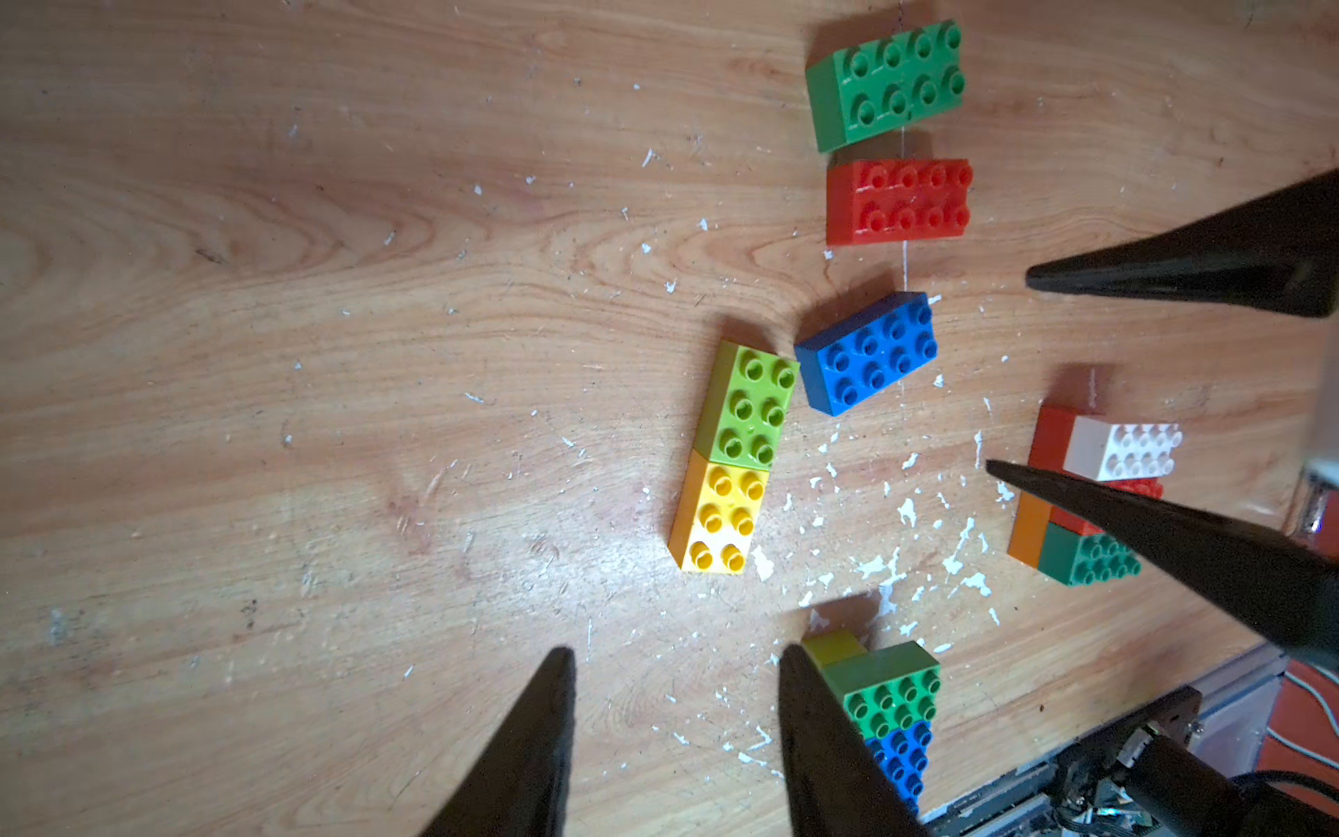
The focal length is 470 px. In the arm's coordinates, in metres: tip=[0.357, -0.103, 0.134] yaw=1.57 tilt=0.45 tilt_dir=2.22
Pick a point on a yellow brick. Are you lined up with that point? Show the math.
Yellow brick: pixel (717, 519)
Spot straight below the gripper: (578, 478)
Offset right in the picture ≈ 0.056 m
Offset up in the picture ≈ -0.018 m
Picture right, in the arm's axes = (cos(yaw), sin(yaw)) = (cos(1.57), sin(1.57)) = (0.001, 1.000)
Picture up, in the arm's axes = (-sin(yaw), cos(yaw)) = (-1.000, 0.001)
Move = offset right × picture right + offset up × picture up = 0.056 × (0.001, 1.000) + (-0.018) × (-1.000, 0.001) = (0.018, 0.056) m
New position = tip + move = (0.357, -0.103) + (0.018, 0.056) = (0.375, -0.047) m
Distance to move = √(0.018² + 0.056²) = 0.059 m
Lined up (within 0.02 m)? 0.059 ≥ 0.02, so no
